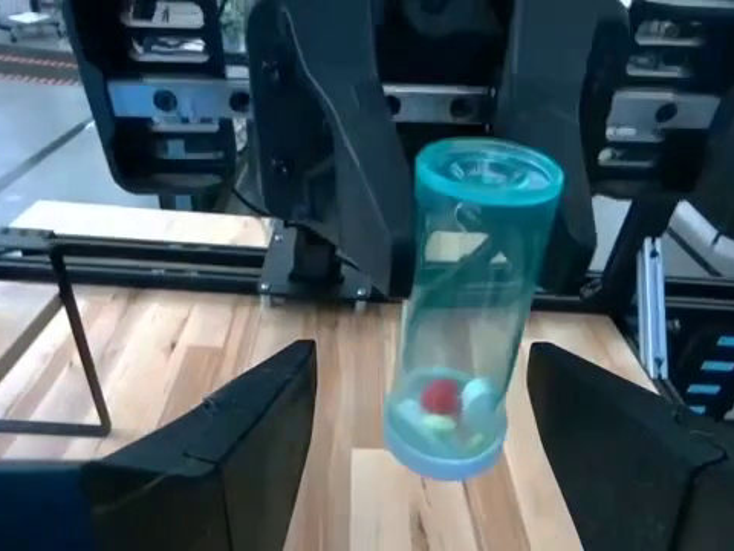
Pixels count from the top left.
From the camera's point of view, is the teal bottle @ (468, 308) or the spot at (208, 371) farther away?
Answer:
The spot at (208, 371)
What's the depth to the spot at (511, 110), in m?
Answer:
0.111 metres
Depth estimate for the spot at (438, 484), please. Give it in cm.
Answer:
38.9 centimetres
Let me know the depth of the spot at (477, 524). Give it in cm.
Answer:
36.3 centimetres
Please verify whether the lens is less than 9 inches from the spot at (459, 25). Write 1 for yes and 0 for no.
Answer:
1
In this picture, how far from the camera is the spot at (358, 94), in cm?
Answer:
10.1 centimetres
